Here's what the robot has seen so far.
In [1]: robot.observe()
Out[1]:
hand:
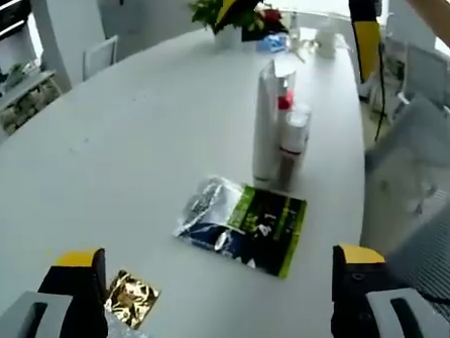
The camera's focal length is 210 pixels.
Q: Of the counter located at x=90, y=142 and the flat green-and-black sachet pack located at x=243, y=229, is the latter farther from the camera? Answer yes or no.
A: No
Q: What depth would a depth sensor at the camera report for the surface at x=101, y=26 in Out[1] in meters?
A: 1.940 meters
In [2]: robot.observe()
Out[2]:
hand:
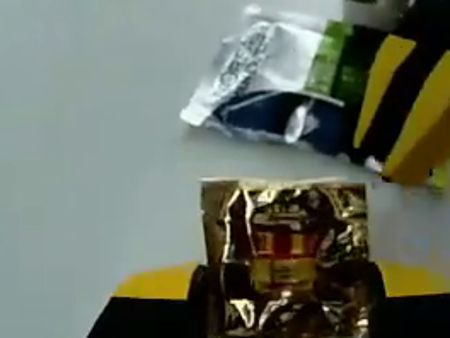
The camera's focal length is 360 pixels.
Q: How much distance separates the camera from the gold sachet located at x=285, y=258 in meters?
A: 0.125 meters
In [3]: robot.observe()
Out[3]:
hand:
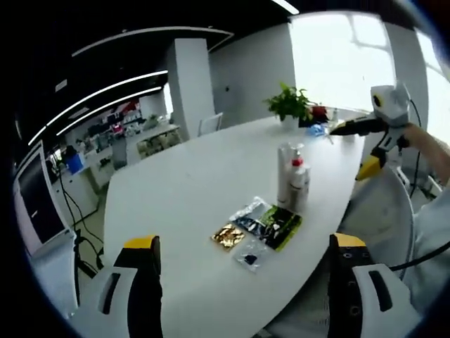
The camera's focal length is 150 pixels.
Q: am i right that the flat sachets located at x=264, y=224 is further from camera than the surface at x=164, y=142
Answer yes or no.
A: No
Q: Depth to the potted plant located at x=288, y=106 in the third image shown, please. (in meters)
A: 0.976 meters
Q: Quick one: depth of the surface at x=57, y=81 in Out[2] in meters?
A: 0.262 meters
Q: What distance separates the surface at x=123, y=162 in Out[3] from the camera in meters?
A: 1.522 meters
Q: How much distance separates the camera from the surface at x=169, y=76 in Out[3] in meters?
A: 2.290 meters
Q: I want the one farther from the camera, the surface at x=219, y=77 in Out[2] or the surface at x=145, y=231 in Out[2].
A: The surface at x=219, y=77 in Out[2]
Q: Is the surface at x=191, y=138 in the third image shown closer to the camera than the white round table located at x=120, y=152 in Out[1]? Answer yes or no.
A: No
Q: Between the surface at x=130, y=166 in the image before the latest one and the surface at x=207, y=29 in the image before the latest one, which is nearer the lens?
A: The surface at x=130, y=166 in the image before the latest one
